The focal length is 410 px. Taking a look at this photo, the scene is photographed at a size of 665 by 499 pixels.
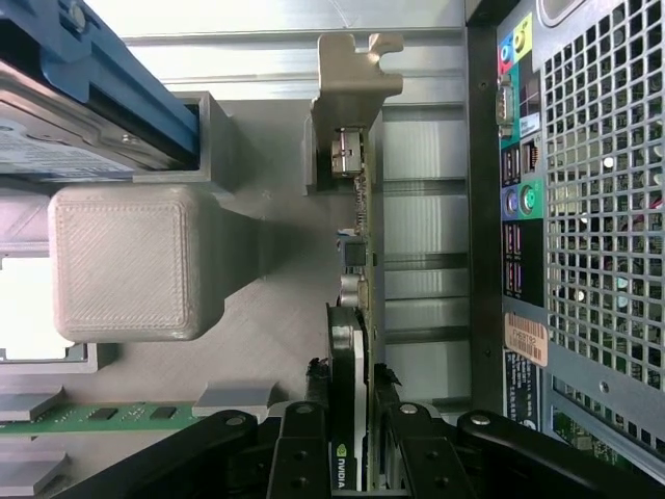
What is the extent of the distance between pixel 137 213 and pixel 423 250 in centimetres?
17.1

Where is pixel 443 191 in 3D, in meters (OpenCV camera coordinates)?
(0.060, -0.034, 0.219)

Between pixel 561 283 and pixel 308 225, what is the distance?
119 millimetres

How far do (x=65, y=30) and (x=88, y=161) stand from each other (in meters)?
0.081

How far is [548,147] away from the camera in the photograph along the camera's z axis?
0.161 meters

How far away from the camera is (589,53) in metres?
0.136

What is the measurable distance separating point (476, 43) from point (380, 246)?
0.364 feet

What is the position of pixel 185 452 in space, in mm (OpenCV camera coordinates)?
(-31, 42, 85)

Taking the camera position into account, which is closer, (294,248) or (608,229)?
(608,229)

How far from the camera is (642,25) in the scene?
113mm

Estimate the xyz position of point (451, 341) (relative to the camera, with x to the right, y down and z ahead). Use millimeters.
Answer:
(65, 48, 223)

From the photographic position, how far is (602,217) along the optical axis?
5.19 inches

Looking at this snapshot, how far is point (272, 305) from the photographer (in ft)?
0.708

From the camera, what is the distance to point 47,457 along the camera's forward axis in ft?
0.695

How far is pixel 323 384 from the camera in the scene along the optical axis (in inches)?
5.28

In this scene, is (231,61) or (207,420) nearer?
(207,420)

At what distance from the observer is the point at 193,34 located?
214mm

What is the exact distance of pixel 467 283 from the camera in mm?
221

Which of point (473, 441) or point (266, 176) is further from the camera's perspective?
point (266, 176)

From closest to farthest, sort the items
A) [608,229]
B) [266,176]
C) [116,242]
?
[116,242] → [608,229] → [266,176]

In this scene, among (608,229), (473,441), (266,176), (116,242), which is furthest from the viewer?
(266,176)

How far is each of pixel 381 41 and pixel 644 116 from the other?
0.258ft

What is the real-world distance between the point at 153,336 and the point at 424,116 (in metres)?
0.188
